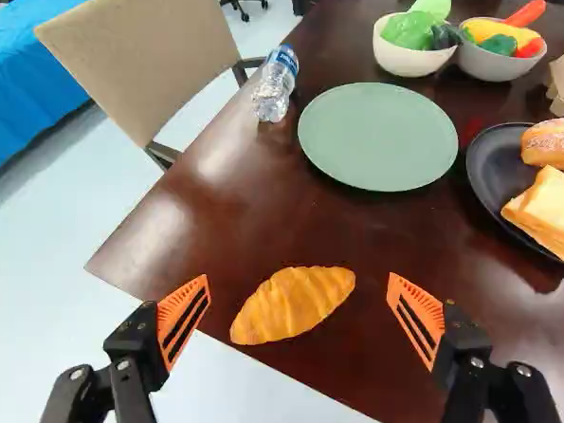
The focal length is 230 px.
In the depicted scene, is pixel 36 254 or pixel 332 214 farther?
pixel 36 254

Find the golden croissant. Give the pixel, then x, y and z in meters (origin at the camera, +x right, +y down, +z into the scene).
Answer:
(293, 304), at (0.011, 0.091, 0.217)

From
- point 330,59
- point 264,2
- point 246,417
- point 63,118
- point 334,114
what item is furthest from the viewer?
point 264,2

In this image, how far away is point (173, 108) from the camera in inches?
27.39

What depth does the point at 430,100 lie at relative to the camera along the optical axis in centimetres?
42.9

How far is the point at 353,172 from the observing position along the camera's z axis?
0.34 meters

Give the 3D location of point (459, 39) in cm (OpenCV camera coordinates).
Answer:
(32.4, -31.5, 40.4)

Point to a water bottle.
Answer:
(275,85)

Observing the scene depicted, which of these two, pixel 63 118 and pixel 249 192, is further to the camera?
pixel 63 118

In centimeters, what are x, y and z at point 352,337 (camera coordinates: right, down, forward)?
(7.6, 13.6, 23.4)

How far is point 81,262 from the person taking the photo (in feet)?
3.63

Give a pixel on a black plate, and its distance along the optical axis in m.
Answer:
(488, 174), 0.320 m

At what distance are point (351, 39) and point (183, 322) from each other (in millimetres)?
689

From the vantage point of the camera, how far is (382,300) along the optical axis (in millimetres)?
251

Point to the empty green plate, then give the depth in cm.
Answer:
(377, 137), 38.1 cm

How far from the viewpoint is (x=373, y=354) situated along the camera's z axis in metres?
0.22

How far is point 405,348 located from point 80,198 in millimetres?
1636

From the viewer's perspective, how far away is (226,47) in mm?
783

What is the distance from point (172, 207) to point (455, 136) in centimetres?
45.1

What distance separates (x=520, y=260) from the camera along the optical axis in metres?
0.26

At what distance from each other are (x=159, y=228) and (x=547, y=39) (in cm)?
96.9
